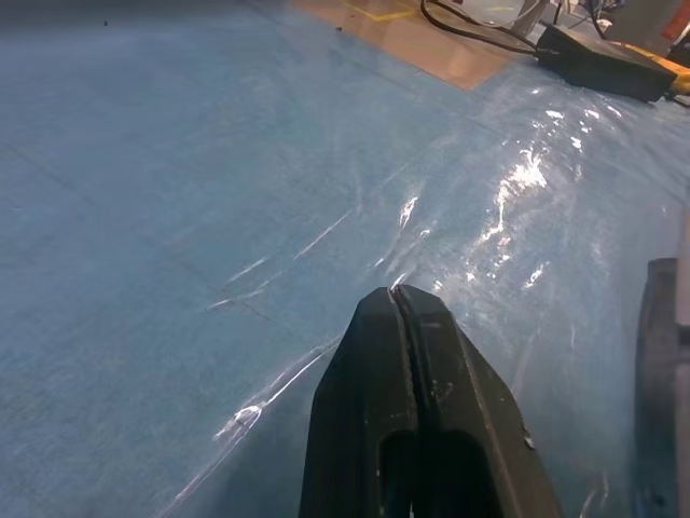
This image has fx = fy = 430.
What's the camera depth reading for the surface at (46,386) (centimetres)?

10.8 centimetres

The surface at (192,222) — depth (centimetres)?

16.6 centimetres

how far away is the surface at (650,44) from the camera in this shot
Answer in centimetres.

76.4 centimetres

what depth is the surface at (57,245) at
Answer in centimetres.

14.0 centimetres

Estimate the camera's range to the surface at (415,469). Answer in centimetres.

6.2 centimetres

